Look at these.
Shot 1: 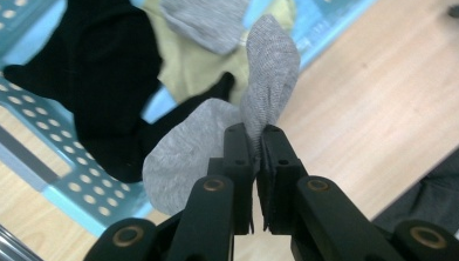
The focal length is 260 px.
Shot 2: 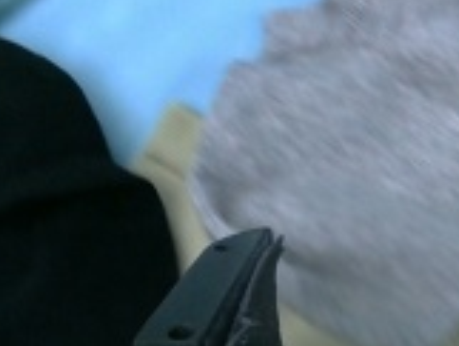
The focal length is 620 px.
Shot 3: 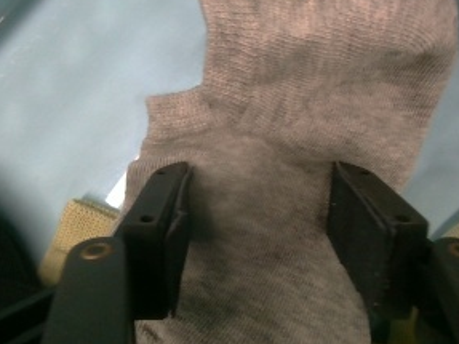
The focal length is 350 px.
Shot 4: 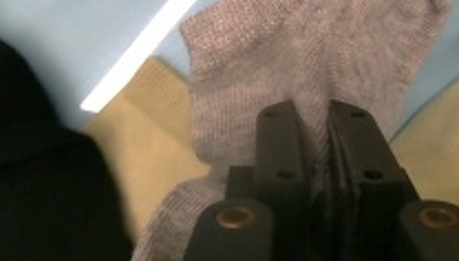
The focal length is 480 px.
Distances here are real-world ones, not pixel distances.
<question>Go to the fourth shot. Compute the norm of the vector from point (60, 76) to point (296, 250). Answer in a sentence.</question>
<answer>It's about 126 millimeters.</answer>
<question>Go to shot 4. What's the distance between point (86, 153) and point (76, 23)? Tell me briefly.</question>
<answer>approx 49 millimeters</answer>
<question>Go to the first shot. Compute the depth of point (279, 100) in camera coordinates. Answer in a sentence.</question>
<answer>It's roughly 120 millimeters from the lens.</answer>
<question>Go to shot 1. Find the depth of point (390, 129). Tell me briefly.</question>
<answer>Roughly 292 millimeters from the viewpoint.</answer>
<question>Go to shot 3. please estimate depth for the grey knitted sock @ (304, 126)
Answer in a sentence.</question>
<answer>That's 89 millimeters.</answer>
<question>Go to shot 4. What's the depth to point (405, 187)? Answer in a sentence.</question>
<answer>Point (405, 187) sits about 78 millimeters away.</answer>
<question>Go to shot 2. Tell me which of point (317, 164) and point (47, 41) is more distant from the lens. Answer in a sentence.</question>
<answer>Point (47, 41) is the more distant one.</answer>
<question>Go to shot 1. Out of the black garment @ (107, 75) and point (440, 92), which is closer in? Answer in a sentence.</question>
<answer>Pretty sure it's the black garment @ (107, 75).</answer>
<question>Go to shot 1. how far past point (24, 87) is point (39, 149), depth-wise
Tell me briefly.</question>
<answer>52 millimeters more distance.</answer>
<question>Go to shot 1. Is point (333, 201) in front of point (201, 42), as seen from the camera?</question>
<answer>Yes</answer>
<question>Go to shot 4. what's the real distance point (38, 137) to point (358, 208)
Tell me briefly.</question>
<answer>roughly 109 millimeters</answer>
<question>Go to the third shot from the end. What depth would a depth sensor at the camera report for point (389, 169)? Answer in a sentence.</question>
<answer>I'd estimate 168 millimeters.</answer>
